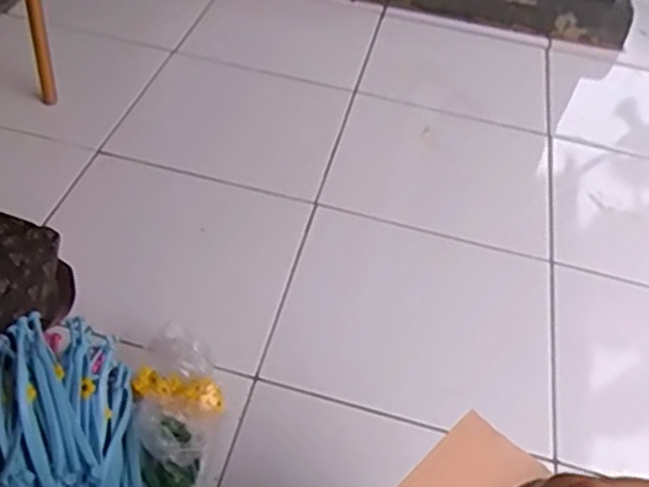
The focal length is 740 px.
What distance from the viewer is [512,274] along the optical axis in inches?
46.46

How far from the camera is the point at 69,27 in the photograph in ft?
5.144

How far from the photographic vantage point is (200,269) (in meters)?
1.095

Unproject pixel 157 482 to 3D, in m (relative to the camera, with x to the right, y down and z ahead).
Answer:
(-0.191, 0.272, 0.809)

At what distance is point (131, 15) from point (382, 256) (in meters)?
0.849

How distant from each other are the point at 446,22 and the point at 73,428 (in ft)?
4.543

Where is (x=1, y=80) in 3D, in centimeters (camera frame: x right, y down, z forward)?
(-61.6, -30.9, 138.5)

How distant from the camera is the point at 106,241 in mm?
1102

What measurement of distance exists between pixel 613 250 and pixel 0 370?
1000mm

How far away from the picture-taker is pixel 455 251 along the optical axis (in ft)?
3.994

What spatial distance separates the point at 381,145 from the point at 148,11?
621 millimetres

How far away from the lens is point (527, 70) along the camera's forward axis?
182.0 cm

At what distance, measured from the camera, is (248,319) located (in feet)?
3.399

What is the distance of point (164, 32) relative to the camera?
159.3 centimetres

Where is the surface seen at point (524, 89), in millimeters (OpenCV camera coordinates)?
(455, -353, 1827)

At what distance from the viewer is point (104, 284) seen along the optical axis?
1027 mm
